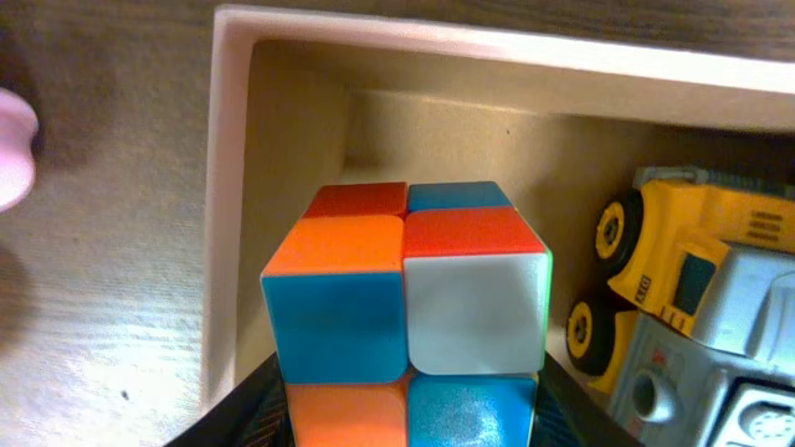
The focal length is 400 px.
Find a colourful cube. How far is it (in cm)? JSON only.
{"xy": [332, 278], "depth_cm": 6.8}
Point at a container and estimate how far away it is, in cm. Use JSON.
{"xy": [357, 98], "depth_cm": 17.7}
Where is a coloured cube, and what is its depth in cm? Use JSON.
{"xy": [467, 410], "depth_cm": 7.6}
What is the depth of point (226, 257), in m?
0.096
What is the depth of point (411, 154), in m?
0.179
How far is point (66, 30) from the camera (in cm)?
19.5
